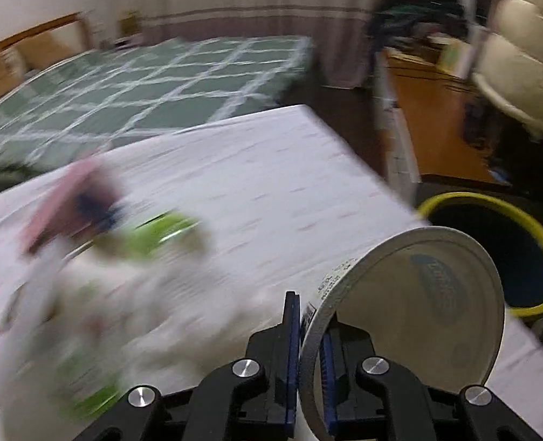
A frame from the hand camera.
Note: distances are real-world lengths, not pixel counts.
The spot at pixel (490, 136) and the spot at pixel (280, 124) sit about 0.622 m from each other.
The image puts the spot at pixel (280, 124) at a depth of 0.497 m.
The spot at pixel (274, 179) appears at a camera distance of 0.410 m.
From the lens, the spot at pixel (490, 136) is about 0.730 m away.
